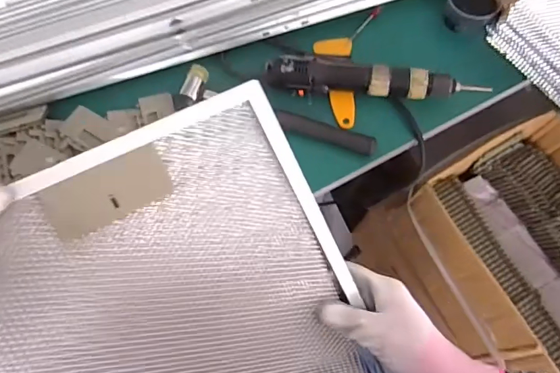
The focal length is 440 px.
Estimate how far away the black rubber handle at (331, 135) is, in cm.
53.3
